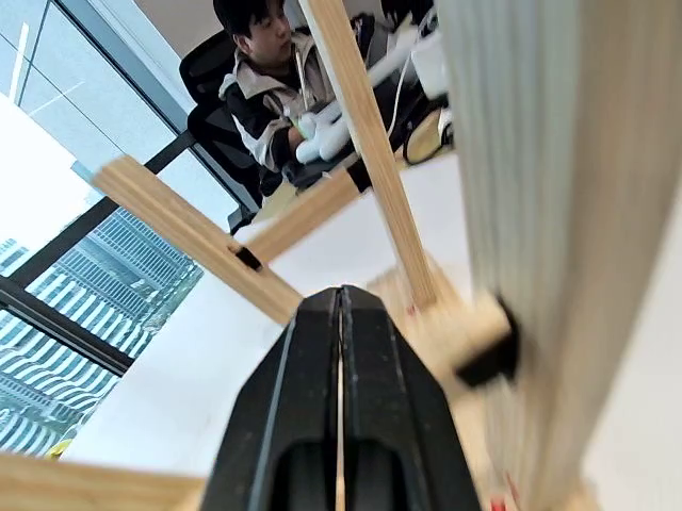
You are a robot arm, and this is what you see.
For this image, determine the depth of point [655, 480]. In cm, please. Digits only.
14.5

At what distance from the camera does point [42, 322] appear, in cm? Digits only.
119.1

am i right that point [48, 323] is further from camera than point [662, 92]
yes

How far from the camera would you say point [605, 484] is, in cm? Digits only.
15.4

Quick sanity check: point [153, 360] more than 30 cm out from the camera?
yes

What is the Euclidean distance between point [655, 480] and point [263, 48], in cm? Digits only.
122.9

